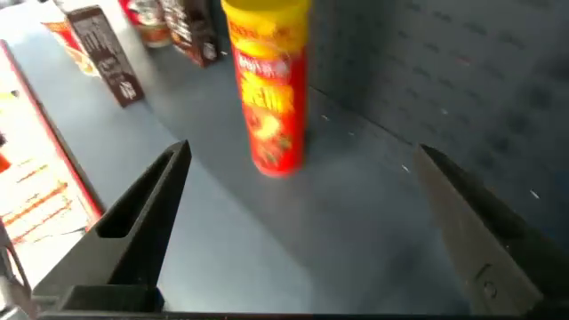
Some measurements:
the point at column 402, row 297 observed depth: 287mm
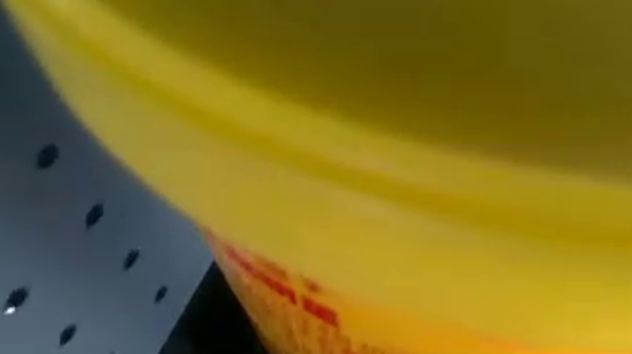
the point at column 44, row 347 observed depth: 148mm
